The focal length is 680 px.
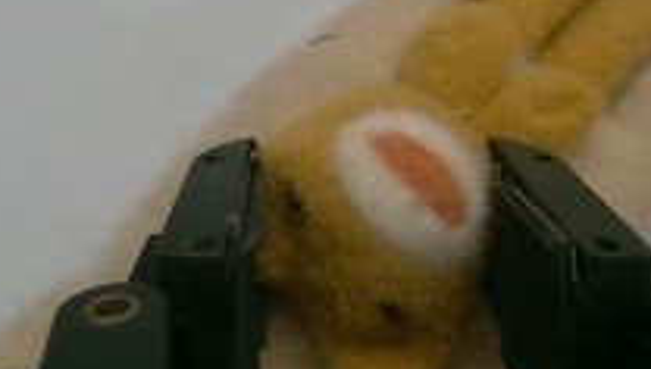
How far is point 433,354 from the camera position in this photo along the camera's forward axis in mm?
94

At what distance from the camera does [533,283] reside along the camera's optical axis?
0.264 feet

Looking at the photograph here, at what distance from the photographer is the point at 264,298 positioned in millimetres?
95

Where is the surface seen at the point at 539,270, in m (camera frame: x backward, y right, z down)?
(-0.079, 0.025, 0.010)

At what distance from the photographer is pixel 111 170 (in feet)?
0.45

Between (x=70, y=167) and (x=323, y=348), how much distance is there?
72 mm

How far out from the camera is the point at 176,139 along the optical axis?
13.8 cm

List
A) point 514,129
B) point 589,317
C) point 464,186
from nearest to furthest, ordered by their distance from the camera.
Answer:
1. point 589,317
2. point 464,186
3. point 514,129

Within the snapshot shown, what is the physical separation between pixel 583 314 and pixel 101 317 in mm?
49

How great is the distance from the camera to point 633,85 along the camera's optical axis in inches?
5.61

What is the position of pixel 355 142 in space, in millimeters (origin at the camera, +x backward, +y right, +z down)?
(-93, 4, -6)

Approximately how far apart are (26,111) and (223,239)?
0.09m

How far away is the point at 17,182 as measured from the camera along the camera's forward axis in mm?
134

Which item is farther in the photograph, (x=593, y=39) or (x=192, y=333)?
(x=593, y=39)

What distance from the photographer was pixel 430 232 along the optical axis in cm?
8.9

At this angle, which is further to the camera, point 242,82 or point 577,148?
point 242,82

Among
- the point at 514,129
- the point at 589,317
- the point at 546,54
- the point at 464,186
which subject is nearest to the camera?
the point at 589,317

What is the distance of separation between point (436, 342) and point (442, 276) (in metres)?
0.01

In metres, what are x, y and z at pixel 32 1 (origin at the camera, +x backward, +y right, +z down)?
(-0.153, -0.067, -0.042)

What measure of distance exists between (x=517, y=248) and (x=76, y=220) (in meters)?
0.09

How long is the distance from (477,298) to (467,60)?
0.145ft

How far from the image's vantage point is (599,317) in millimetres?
72

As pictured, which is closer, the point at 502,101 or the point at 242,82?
the point at 502,101
